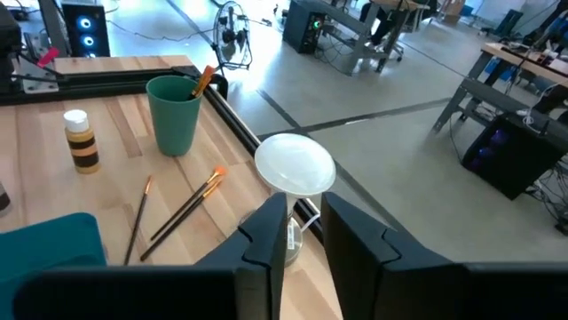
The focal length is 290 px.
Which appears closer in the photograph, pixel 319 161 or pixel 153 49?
pixel 319 161

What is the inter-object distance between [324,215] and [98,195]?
435 mm

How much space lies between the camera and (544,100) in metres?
2.098

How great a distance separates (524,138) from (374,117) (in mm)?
1117

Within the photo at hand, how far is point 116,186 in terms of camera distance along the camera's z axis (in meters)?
0.445

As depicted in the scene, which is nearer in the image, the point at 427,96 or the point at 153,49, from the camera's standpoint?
the point at 153,49

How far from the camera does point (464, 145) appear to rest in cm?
268.4

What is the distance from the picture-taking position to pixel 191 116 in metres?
0.467

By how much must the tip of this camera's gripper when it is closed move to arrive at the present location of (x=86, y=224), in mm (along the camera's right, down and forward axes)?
(-237, 59, 221)

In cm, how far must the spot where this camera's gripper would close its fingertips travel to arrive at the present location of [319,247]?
36.1

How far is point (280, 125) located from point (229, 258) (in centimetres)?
221.1

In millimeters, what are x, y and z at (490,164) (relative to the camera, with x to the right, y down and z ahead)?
(1623, 57, 2230)

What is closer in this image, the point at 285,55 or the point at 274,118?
the point at 274,118

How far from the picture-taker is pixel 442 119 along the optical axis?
2.704 metres

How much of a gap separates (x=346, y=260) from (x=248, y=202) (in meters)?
0.412

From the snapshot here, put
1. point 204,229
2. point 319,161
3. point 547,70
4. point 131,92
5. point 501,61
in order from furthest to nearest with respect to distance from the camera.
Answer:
1. point 501,61
2. point 547,70
3. point 131,92
4. point 204,229
5. point 319,161

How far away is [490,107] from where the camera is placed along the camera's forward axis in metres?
2.671

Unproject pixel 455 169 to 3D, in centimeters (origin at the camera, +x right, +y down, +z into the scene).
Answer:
(141.4, 9.5, 233.6)

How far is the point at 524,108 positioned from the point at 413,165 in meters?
0.943

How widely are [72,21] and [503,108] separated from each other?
326.3 centimetres

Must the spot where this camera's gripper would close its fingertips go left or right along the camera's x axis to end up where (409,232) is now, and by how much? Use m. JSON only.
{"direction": "right", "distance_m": 0.738}

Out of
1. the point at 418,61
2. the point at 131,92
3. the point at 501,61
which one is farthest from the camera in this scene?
the point at 418,61

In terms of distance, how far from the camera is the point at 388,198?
6.188 feet

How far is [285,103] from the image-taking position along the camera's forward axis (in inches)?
100.16

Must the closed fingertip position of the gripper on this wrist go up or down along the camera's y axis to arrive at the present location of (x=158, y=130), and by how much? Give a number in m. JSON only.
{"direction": "up", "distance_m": 0.065}

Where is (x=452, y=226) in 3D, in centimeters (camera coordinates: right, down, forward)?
(107.5, 43.3, 181.1)

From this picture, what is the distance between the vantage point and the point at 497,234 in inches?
72.70
